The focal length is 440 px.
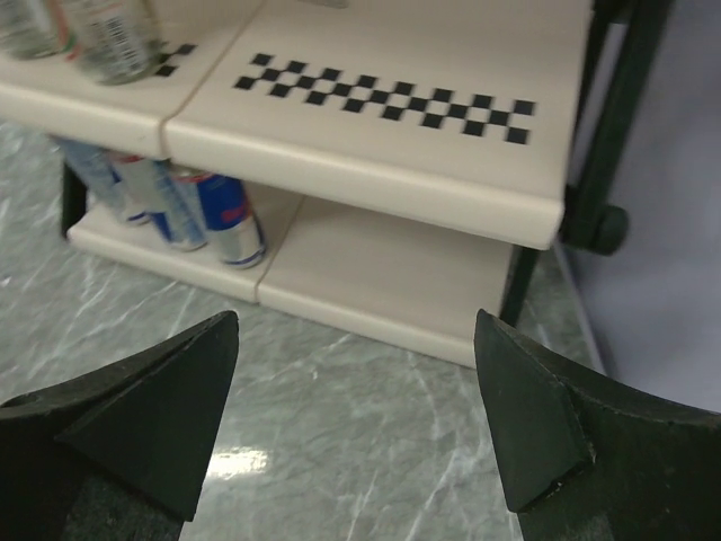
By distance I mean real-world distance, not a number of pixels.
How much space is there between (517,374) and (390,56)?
24.5 cm

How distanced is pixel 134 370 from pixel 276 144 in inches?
7.07

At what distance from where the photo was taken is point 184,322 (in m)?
0.45

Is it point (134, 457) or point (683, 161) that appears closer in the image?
point (134, 457)

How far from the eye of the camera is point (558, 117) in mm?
252

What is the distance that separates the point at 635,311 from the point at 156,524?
1.329ft

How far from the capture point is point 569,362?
100 millimetres

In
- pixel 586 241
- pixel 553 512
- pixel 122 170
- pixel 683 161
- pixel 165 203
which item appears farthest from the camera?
pixel 165 203

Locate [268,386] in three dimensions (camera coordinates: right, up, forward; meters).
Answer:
(-0.093, -0.110, 0.412)

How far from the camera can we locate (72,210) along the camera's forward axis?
0.48 m

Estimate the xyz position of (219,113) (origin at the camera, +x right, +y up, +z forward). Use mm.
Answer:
(-90, 93, 265)

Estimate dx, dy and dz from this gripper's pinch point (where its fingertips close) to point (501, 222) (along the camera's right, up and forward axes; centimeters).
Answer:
(7.3, 4.2, 7.6)

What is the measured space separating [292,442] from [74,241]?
329 millimetres

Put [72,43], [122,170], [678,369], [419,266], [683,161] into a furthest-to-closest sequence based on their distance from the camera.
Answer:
1. [419,266]
2. [122,170]
3. [678,369]
4. [683,161]
5. [72,43]

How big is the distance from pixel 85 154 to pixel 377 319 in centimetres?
30.2

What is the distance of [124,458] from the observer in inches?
3.25

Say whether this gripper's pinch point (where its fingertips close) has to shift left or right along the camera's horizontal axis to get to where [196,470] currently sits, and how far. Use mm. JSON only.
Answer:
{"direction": "left", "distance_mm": 40}

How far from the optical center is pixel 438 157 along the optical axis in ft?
0.79

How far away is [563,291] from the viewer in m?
0.45

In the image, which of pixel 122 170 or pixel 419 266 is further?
pixel 419 266

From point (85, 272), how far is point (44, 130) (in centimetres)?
23.6

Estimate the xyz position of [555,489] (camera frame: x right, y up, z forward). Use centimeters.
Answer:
(3.5, -4.2, 8.3)

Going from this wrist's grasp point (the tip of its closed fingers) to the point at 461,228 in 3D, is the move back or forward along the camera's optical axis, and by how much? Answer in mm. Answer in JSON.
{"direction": "forward", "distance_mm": 86}

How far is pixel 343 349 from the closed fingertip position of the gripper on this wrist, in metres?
0.28

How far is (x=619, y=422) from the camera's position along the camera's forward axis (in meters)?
0.06

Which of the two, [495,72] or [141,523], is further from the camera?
[495,72]

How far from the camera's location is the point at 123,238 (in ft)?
1.54
